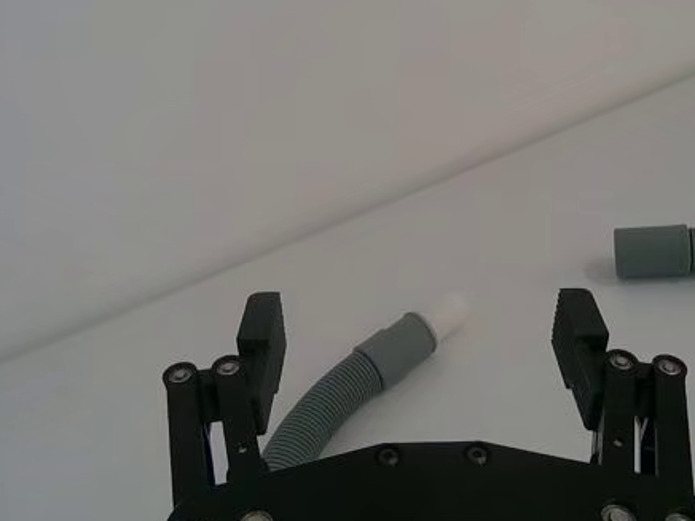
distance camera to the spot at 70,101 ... 35 cm
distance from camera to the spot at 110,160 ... 38 cm
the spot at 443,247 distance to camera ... 40 cm
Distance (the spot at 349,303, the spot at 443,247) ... 7 cm
